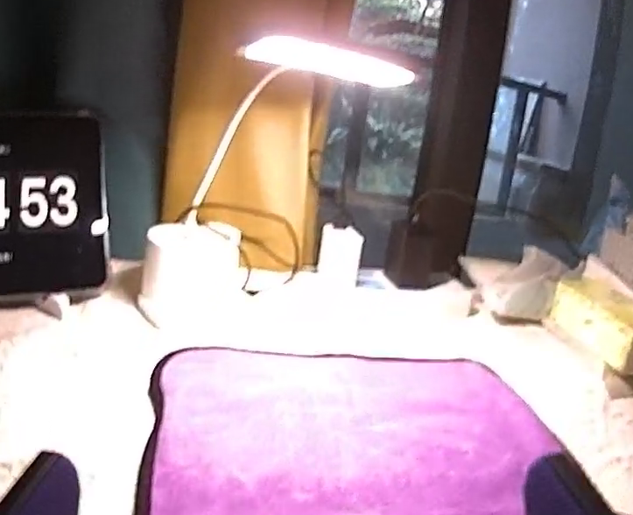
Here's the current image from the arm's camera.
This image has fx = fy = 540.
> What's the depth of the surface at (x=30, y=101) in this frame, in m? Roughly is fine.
0.47 m
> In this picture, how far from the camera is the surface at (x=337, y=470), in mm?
311 mm
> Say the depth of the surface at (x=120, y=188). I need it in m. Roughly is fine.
0.53 m
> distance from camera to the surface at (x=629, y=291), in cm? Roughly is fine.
47 cm
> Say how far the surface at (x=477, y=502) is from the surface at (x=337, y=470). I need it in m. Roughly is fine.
0.09 m
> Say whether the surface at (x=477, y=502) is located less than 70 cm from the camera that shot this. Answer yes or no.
yes
